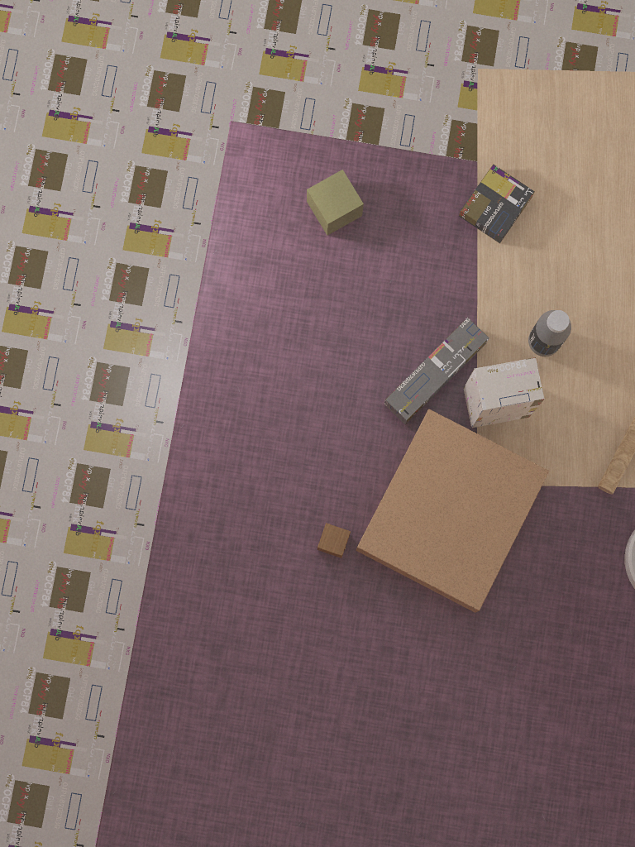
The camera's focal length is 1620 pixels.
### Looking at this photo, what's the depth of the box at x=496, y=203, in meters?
2.43 metres

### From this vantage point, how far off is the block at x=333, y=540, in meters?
2.34 metres

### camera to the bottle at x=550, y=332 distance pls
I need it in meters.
2.31 metres

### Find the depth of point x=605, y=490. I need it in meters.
2.38 metres

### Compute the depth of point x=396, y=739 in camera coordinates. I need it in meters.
2.33 metres

